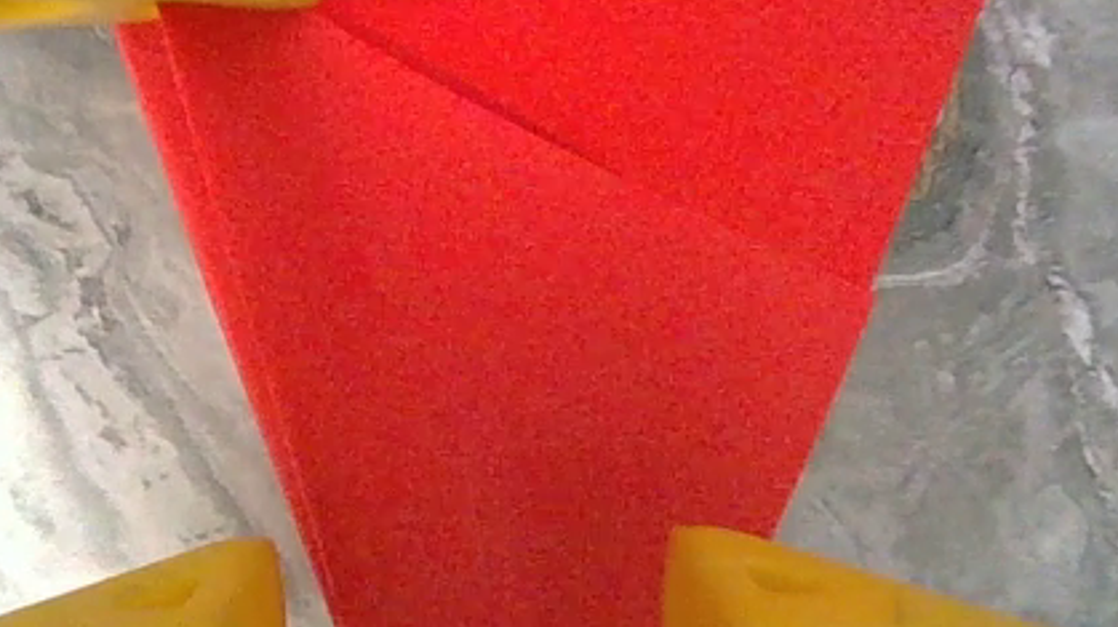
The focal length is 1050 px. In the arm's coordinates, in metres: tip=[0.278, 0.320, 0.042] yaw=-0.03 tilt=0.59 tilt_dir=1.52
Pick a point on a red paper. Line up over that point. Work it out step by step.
Red paper: pixel (542, 209)
Going straight down, the gripper lands at: (474, 542)
Offset right in the image ≈ 0.009 m
Offset up in the image ≈ 0.036 m
Image right, in the arm's axes = (cos(yaw), sin(yaw)) = (cos(-0.03), sin(-0.03)) = (1.000, -0.030)
Image up, in the arm's axes = (-sin(yaw), cos(yaw)) = (0.030, 1.000)
Move = offset right × image right + offset up × image up = 0.009 × (1.000, -0.030) + 0.036 × (0.030, 1.000) = (0.010, 0.036) m
Target = tip + move = (0.278, 0.320) + (0.010, 0.036) = (0.288, 0.356) m
Distance to move = √(0.010² + 0.036²) = 0.037 m
Lined up before moving (within 0.02 m)? 0.037 ≥ 0.02, so no
